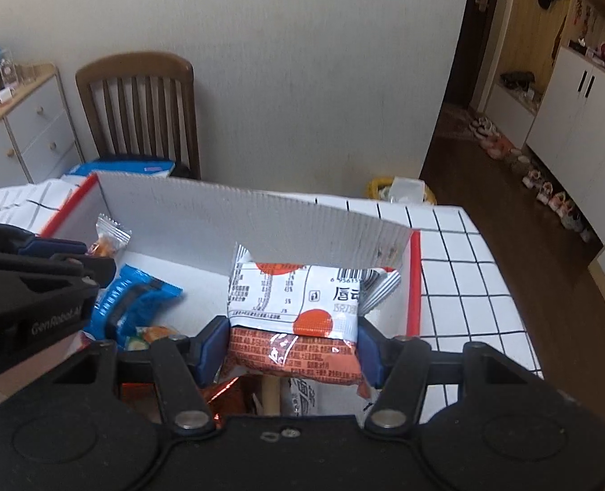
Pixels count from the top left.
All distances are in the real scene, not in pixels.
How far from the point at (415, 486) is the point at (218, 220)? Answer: 24.5 cm
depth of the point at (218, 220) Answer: 26.2 cm
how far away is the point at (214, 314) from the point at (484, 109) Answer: 286.5 cm
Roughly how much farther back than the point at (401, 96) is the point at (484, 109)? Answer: 138.3 cm
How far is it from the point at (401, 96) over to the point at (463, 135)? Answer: 152.8 cm
